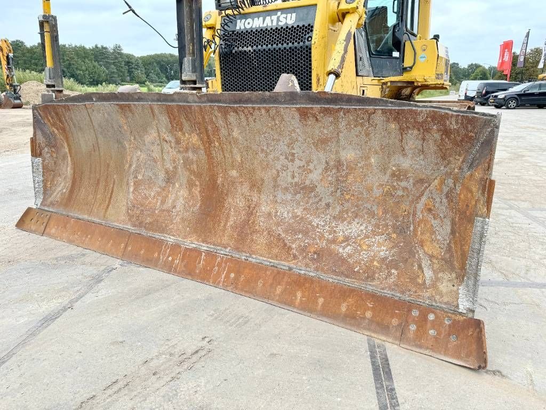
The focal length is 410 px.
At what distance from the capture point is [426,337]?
196 cm

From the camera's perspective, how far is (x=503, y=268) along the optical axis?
3055mm

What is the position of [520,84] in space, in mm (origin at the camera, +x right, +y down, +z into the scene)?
(14386, -6984, 23953)

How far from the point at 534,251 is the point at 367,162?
209 centimetres

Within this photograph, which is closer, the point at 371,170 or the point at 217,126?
the point at 371,170

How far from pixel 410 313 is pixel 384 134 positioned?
0.90 meters

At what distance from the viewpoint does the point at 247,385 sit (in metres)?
1.77

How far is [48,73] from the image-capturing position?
12.4 ft

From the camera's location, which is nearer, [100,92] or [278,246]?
[278,246]

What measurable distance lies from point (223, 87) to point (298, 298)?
259 cm

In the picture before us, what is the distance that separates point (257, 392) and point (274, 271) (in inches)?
31.2

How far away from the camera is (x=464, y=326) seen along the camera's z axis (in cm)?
191

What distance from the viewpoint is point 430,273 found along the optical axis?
204cm

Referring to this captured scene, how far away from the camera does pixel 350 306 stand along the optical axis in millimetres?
2166

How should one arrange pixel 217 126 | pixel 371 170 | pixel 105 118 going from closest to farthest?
pixel 371 170
pixel 217 126
pixel 105 118

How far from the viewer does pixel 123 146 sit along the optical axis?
10.3 feet

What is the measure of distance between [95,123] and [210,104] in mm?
1163

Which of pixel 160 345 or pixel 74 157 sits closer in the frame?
pixel 160 345

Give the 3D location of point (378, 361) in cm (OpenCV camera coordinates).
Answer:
(49, 73, 193)

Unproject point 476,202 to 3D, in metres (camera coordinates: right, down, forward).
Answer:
(0.95, -0.01, 1.92)

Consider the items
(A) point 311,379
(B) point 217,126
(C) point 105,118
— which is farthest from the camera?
(C) point 105,118

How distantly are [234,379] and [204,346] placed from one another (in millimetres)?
300

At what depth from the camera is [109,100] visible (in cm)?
300
